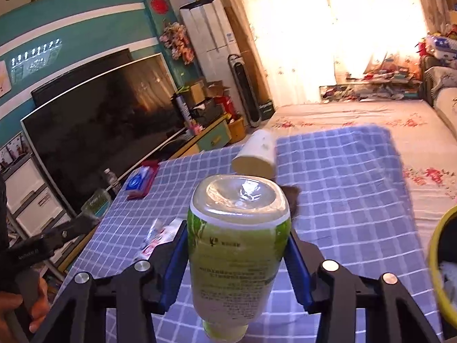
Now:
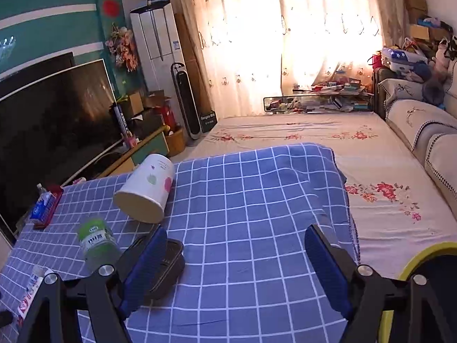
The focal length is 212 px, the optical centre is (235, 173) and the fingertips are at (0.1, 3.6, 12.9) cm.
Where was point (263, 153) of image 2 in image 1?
[341, 131]
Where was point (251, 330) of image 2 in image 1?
[351, 240]
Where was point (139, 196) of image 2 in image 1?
[258, 159]
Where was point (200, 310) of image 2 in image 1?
[315, 231]
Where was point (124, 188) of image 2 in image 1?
[243, 153]
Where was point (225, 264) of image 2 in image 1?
[326, 203]
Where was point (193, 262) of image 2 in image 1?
[302, 203]
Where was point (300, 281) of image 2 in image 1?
[379, 211]
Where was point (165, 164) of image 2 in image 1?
[270, 137]
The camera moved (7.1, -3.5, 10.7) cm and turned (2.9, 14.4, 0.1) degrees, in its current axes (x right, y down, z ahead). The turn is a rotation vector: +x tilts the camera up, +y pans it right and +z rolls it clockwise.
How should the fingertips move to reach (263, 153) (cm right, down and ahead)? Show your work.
Match in image 1: (341, 131)
Lens distortion: too large to triangulate
Depth by eye ≈ 33.6 cm
Right of the camera = (x - centre x) · depth / focal length = (263 - 235) · 33.6 / 212 = 4.4 cm
Down from the camera = (y - centre y) · depth / focal length = (153 - 173) · 33.6 / 212 = -3.2 cm
From the fingertips = (right, down, depth) - fingertips = (4.4, -3.2, 33.6) - (0.1, 3.6, 12.9) = (4.3, -6.8, 20.7) cm
If I closed now, would that point be between the fingertips? no
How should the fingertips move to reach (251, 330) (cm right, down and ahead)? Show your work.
Match in image 1: (351, 240)
Lens distortion: too large to triangulate
Depth by eye ≈ 14.0 cm
Right of the camera ≈ 1.3 cm
Down from the camera ≈ 13.1 cm
From the fingertips = (right, down, depth) - fingertips = (1.3, 13.1, 14.0) - (0.1, 3.6, 12.9) = (1.2, 9.5, 1.1) cm
If I closed now, would that point be between the fingertips? no
